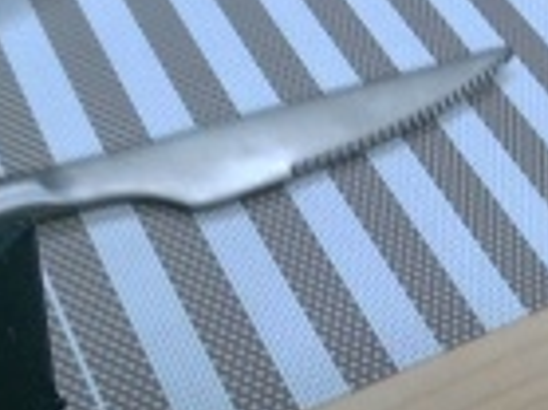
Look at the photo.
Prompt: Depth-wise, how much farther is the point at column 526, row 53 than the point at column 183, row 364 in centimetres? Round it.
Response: 7 centimeters

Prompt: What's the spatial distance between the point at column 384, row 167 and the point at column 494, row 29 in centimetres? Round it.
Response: 6 centimeters

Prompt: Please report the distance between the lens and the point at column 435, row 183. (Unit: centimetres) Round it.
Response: 20 centimeters

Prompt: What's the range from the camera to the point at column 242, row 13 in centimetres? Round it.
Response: 23 centimeters

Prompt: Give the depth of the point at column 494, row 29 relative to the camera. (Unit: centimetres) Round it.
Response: 24 centimeters

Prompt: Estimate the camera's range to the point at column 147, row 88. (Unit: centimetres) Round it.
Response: 21 centimeters

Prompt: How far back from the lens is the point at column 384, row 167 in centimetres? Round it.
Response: 21 centimeters

